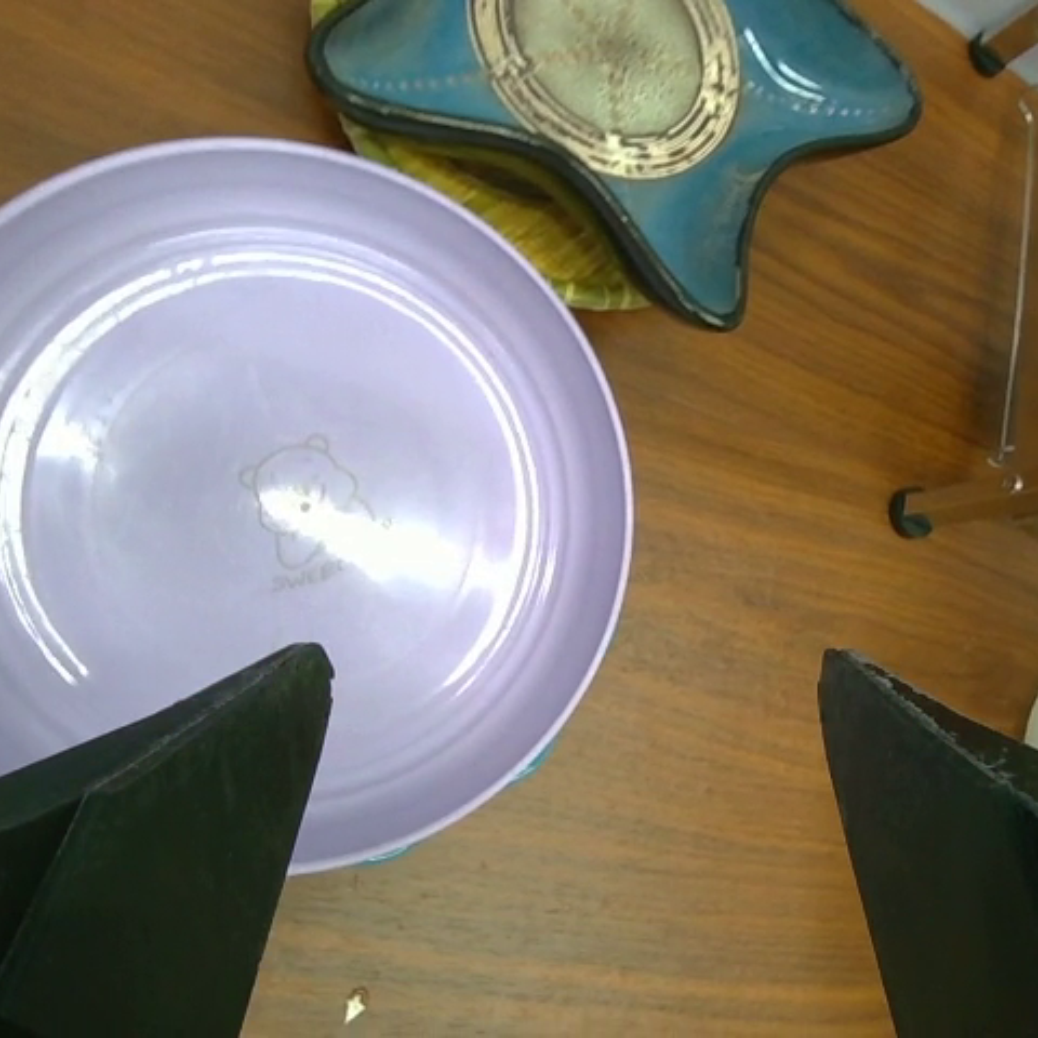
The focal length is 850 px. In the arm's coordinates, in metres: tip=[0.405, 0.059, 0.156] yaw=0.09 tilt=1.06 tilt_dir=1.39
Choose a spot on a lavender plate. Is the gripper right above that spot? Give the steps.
Lavender plate: pixel (251, 401)
Spot straight below the gripper: (413, 661)
Error right in the image ≈ -0.051 m
Error up in the image ≈ 0.075 m
Image right, in the arm's axes = (cos(yaw), sin(yaw)) = (cos(0.09), sin(0.09)) = (0.996, 0.090)
Image up, in the arm's axes = (-sin(yaw), cos(yaw)) = (-0.090, 0.996)
Move = error right × image right + error up × image up = -0.051 × (0.996, 0.090) + 0.075 × (-0.090, 0.996) = (-0.058, 0.070) m
Target = tip + move = (0.405, 0.059) + (-0.058, 0.070) = (0.347, 0.129) m
Length of the move = √((-0.058)² + 0.070²) = 0.091 m
Lined up (within 0.02 m)? 0.091 ≥ 0.02, so no
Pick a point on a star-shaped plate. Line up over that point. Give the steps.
Star-shaped plate: pixel (664, 107)
Spot straight below the gripper: (413, 661)
Error right in the image ≈ 0.076 m
Error up in the image ≈ 0.197 m
Image right, in the arm's axes = (cos(yaw), sin(yaw)) = (cos(0.09), sin(0.09)) = (0.996, 0.090)
Image up, in the arm's axes = (-sin(yaw), cos(yaw)) = (-0.090, 0.996)
Move = error right × image right + error up × image up = 0.076 × (0.996, 0.090) + 0.197 × (-0.090, 0.996) = (0.058, 0.203) m
Target = tip + move = (0.405, 0.059) + (0.058, 0.203) = (0.463, 0.262) m
Length of the move = √(0.058² + 0.203²) = 0.211 m
Lined up already (within 0.02 m)? 0.211 ≥ 0.02, so no
